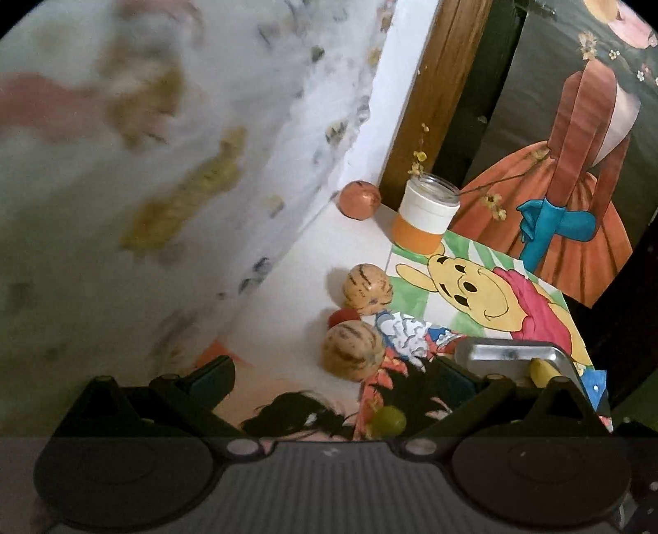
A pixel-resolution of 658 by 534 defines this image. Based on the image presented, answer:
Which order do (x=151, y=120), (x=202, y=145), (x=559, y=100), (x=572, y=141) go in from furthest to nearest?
1. (x=572, y=141)
2. (x=559, y=100)
3. (x=202, y=145)
4. (x=151, y=120)

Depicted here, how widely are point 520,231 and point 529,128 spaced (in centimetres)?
26.8

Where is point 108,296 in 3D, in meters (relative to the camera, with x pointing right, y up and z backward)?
(-0.072, -0.004, -0.080)

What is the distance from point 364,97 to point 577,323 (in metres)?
0.965

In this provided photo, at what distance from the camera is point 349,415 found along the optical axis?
0.225 metres

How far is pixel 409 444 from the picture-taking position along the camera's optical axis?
6.1 centimetres

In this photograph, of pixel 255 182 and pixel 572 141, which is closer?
pixel 255 182

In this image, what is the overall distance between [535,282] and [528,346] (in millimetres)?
232

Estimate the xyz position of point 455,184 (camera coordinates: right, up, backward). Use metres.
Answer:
(0.301, 0.244, -0.669)

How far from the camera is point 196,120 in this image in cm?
8.5

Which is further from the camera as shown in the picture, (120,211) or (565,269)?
(565,269)

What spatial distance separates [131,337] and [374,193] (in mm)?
416

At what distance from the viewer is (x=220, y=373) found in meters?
0.120

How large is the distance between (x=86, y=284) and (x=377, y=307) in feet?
0.869

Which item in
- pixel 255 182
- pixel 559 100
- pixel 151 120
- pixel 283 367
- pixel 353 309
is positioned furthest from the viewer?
pixel 559 100

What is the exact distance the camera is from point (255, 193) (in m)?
0.192

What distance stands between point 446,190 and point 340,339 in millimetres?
289

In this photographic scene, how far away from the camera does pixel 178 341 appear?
0.143 meters

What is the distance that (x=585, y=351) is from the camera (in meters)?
0.367

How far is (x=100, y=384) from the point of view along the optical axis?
77mm

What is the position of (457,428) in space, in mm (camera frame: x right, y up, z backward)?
(32, -36, -66)

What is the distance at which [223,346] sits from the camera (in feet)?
0.768

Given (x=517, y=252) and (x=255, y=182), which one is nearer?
(x=255, y=182)
